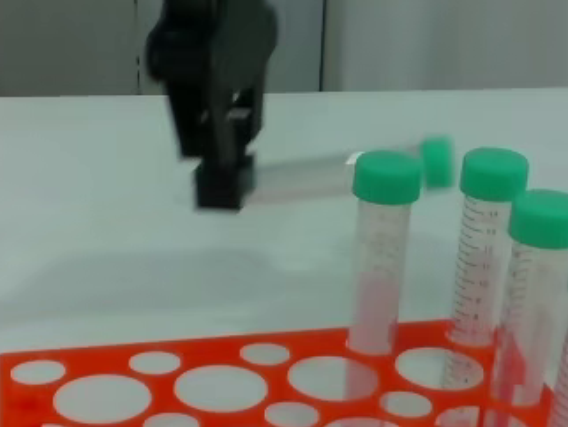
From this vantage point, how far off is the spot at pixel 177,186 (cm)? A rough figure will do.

65

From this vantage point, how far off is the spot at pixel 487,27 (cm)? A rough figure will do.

125

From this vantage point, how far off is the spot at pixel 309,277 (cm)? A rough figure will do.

55

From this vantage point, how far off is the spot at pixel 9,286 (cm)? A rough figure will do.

52

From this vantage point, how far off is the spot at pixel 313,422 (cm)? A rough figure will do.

34

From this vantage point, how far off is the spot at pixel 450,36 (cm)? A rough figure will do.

136

